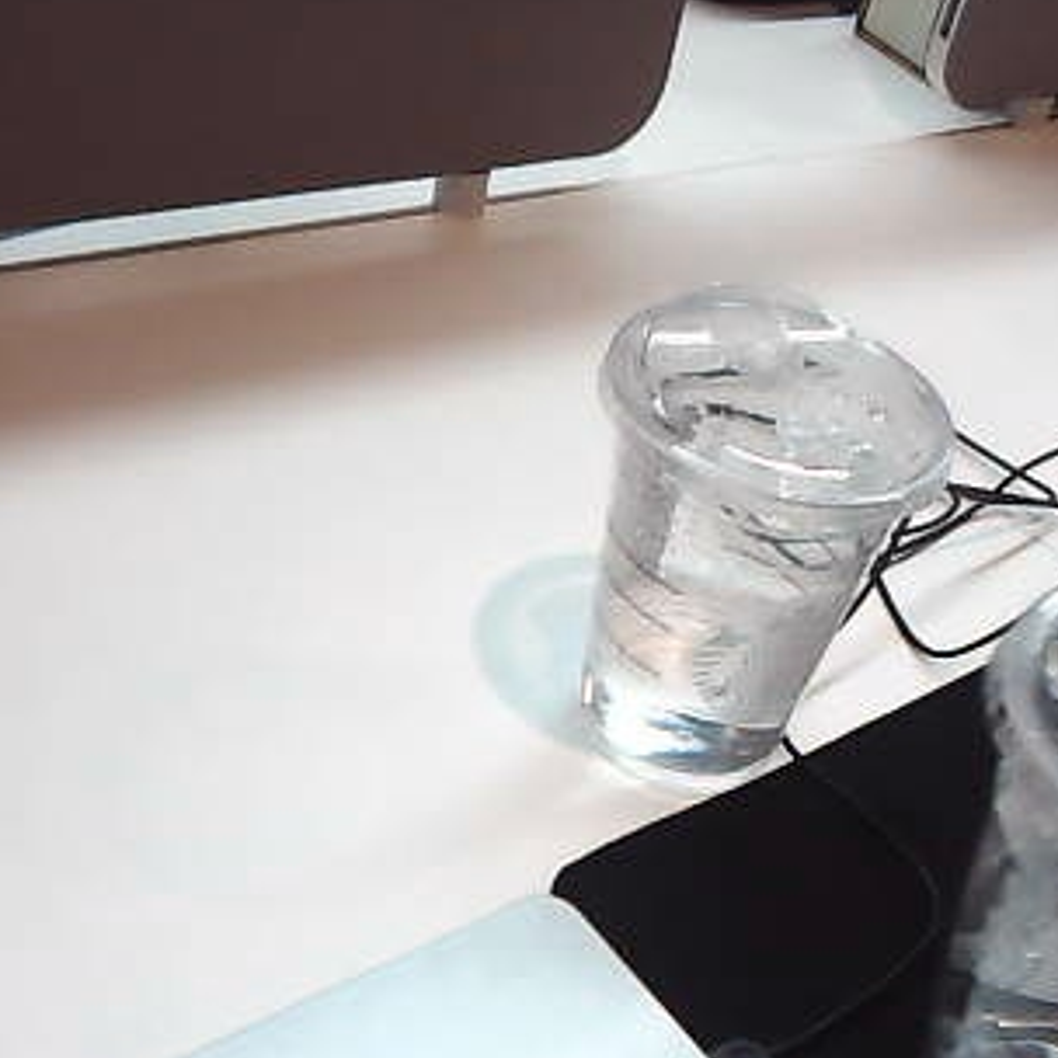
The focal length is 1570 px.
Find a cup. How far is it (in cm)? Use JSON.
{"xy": [784, 440], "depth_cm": 41.9}
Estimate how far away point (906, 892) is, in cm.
47.1
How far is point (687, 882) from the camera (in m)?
0.46
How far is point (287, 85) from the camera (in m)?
0.61
